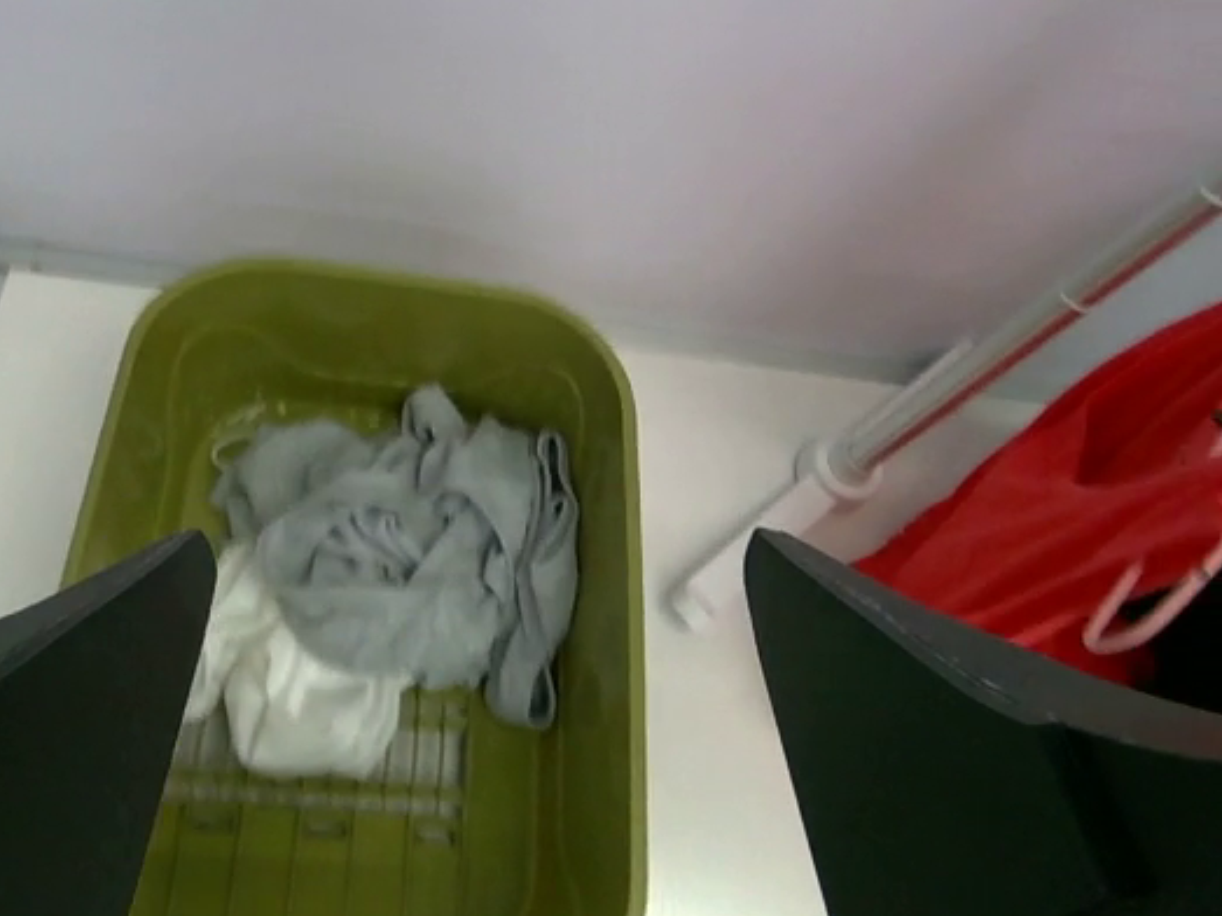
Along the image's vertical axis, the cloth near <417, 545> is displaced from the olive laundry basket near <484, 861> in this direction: up.
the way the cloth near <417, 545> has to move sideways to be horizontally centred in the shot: right.
